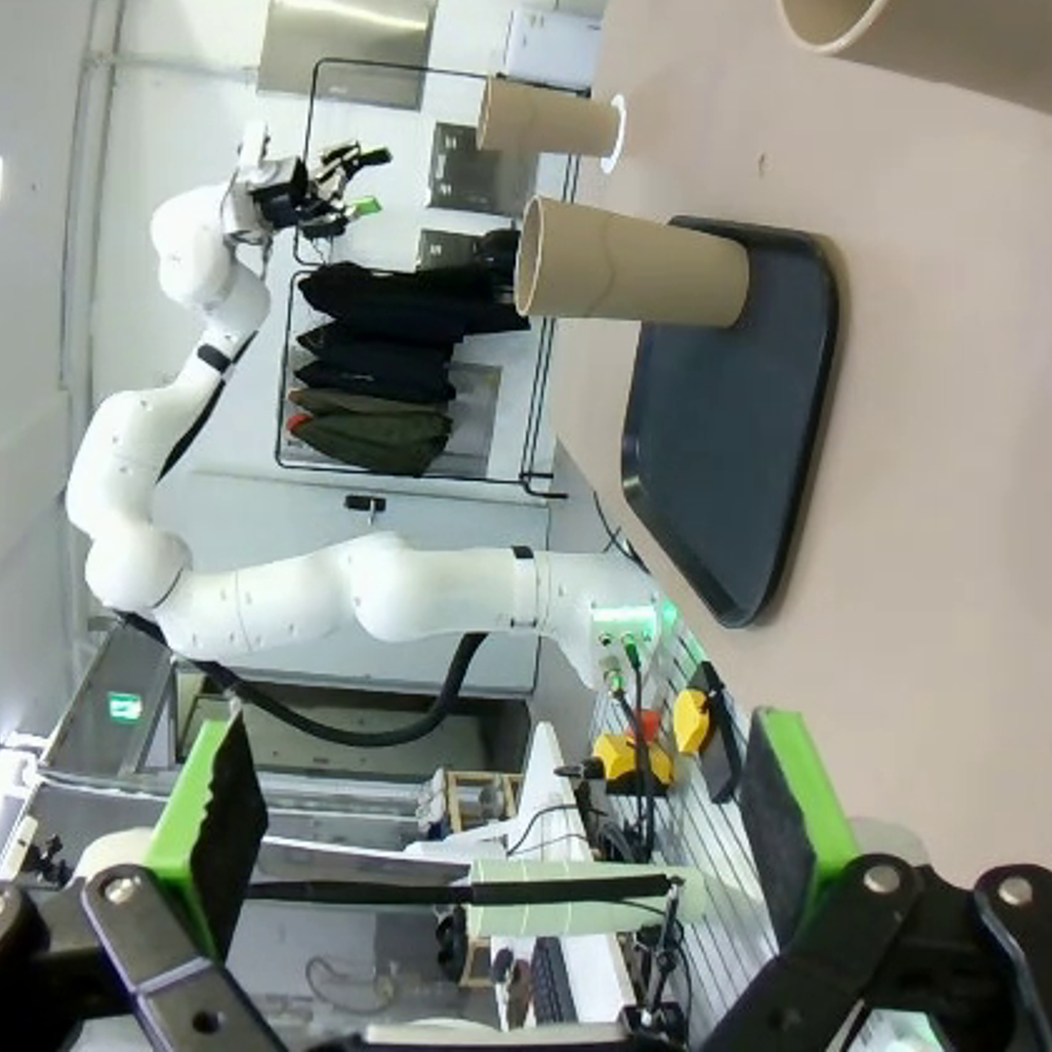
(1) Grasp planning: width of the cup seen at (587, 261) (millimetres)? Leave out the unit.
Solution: 71
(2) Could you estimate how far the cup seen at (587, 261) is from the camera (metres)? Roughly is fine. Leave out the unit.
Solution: 0.59
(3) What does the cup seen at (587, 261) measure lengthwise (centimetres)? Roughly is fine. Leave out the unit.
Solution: 17
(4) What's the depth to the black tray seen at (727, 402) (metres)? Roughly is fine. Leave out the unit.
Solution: 0.66
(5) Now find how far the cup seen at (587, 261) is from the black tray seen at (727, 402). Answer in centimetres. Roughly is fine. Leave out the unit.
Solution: 16
